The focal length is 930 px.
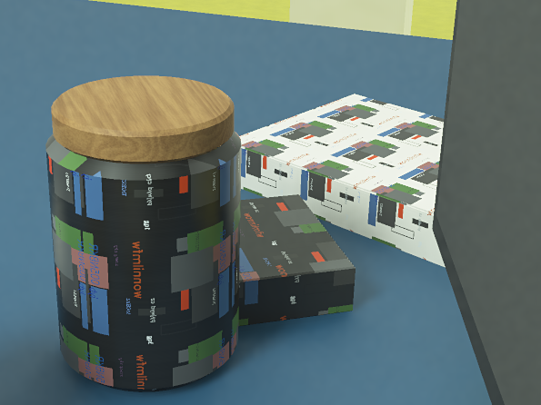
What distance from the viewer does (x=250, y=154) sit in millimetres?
647

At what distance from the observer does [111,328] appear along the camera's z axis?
42.4 cm

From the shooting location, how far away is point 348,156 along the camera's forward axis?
639 millimetres

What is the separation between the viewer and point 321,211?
0.619m

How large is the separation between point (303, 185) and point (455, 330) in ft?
0.540

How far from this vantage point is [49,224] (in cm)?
60.3

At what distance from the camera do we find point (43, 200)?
637 mm

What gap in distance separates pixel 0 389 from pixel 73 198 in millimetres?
107

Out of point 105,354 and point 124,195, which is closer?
point 124,195

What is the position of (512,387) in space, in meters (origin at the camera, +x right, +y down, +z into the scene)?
(0.073, 0.056, 0.281)

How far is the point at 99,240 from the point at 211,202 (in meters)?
0.051

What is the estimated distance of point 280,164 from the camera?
631mm

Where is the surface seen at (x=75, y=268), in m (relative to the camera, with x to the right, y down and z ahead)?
(-0.088, 0.030, 0.421)

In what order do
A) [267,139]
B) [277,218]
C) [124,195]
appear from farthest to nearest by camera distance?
[267,139] → [277,218] → [124,195]

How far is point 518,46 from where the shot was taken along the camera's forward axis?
283 mm

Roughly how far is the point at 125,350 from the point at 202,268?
0.171ft

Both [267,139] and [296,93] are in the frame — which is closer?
[267,139]
